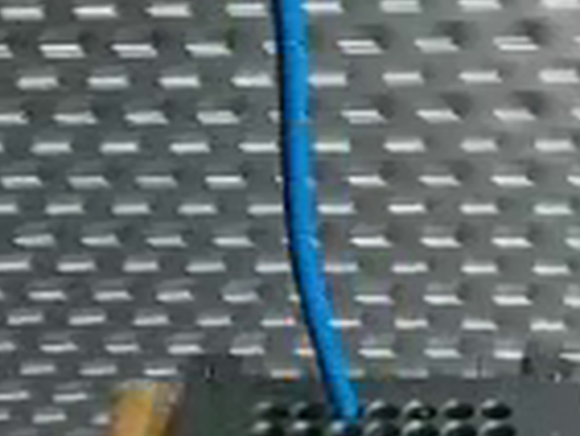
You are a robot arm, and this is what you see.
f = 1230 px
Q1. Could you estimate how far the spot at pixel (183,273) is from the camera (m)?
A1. Roughly 0.364 metres from the viewpoint.

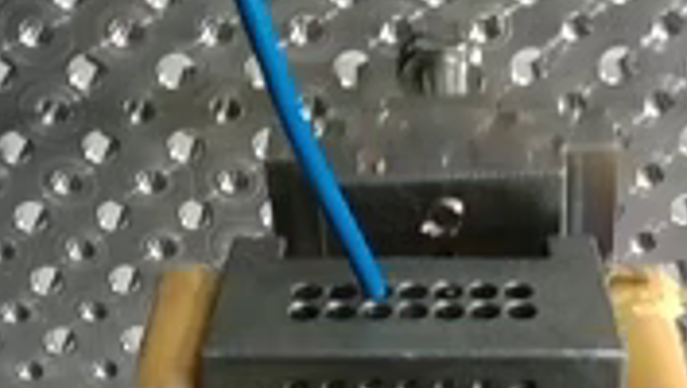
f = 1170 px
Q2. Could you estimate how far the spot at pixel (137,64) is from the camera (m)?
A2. Roughly 0.262 metres from the viewpoint.

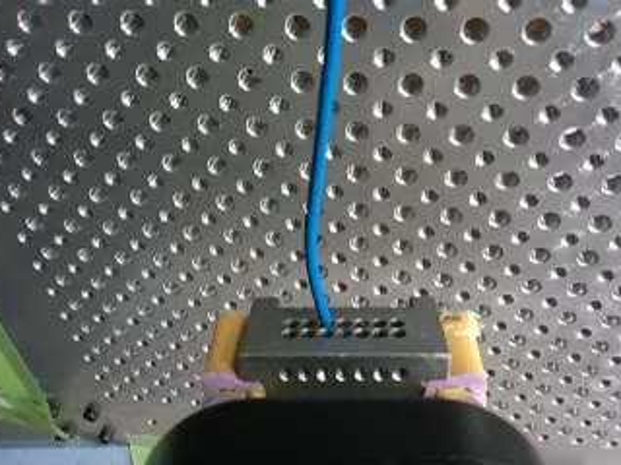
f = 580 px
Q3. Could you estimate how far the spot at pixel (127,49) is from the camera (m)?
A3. Roughly 0.221 metres from the viewpoint.

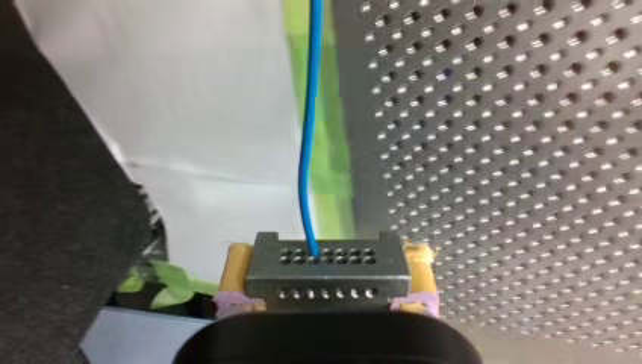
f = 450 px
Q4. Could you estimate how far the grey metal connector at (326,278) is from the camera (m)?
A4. Roughly 0.113 metres from the viewpoint.

